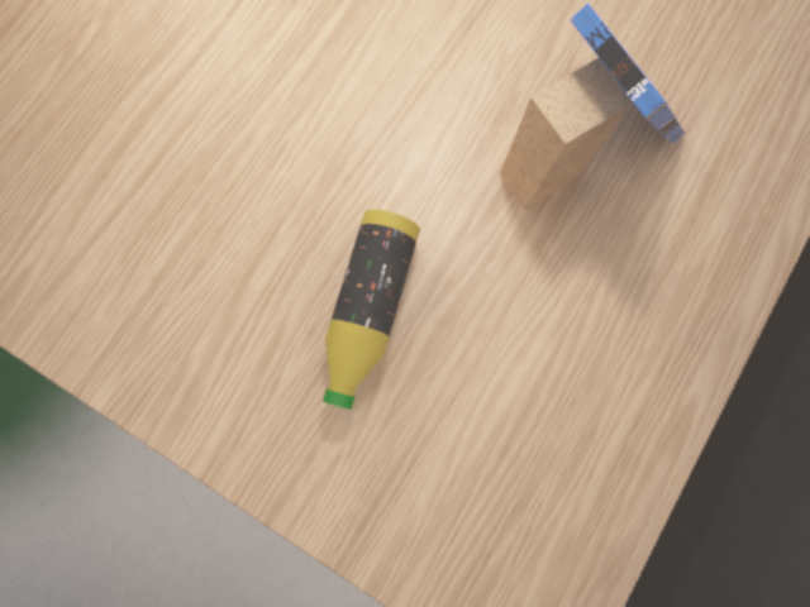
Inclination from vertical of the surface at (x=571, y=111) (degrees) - 90 deg
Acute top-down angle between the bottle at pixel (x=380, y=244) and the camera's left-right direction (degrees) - 74 deg
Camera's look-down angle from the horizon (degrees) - 80 deg
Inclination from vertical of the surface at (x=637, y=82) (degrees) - 53 deg
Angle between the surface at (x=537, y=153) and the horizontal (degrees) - 90 deg
